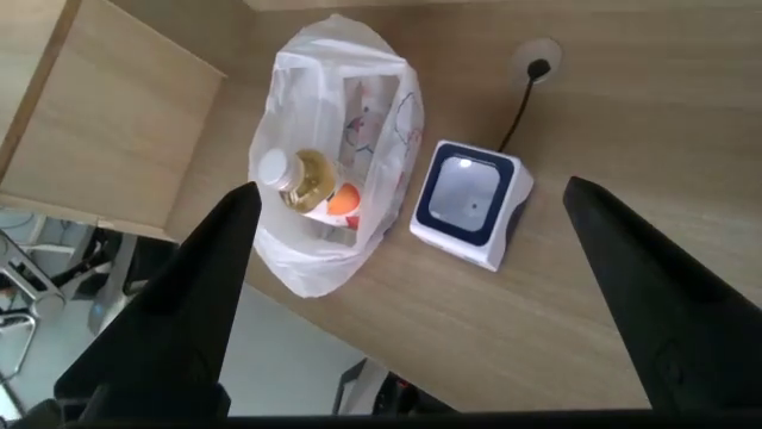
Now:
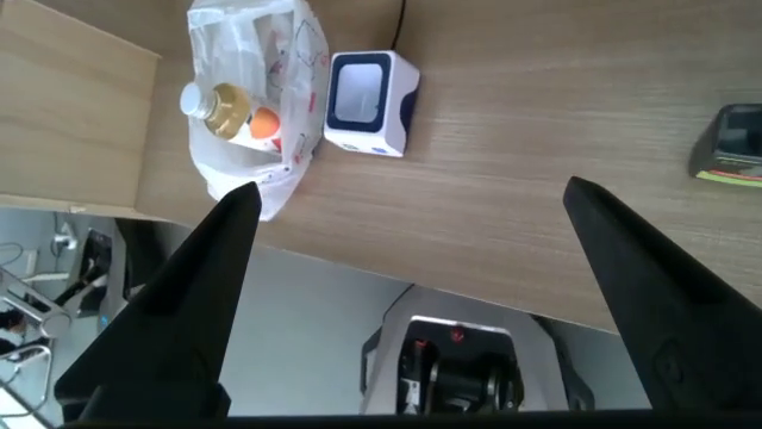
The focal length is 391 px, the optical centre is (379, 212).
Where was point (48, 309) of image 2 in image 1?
[44, 288]
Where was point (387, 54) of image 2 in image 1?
[510, 160]
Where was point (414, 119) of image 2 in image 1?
[518, 232]
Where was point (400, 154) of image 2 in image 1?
[494, 269]
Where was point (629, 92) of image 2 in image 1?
out of view
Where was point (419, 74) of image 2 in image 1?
[533, 182]
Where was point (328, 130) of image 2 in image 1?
[415, 223]
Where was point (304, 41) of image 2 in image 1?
[405, 115]
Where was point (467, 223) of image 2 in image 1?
[568, 377]
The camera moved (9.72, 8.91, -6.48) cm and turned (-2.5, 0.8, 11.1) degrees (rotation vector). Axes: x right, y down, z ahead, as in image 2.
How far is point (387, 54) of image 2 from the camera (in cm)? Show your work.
Match in image 1: (510, 160)
Lens distortion: small
With the camera's turn undone = (510, 160) rotated by (2.5, -0.8, -11.1) degrees = (491, 119)
Shift in x = 491 - 387 = 104 px
Pixels from centre = 491 - 379 = 112 px
Depth = (focal length * move right - pixels from centre * move ahead) / shift = (391 * 9.72 - 112 * (-6.48)) / 104 = (3800.52 - (-725.76)) / 104 = 4526.28 / 104 = 43.5 cm
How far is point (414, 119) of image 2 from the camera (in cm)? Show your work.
Match in image 1: (518, 232)
Lens distortion: small
With the camera's turn undone = (518, 232) rotated by (2.5, -0.8, -11.1) degrees = (512, 189)
Shift in x = 512 - 414 = 98 px
Pixels from centre = 512 - 379 = 133 px
Depth = (focal length * move right - pixels from centre * move ahead) / shift = (391 * 9.72 - 133 * (-6.48)) / 98 = (3800.52 - (-861.84)) / 98 = 4662.36 / 98 = 47.6 cm
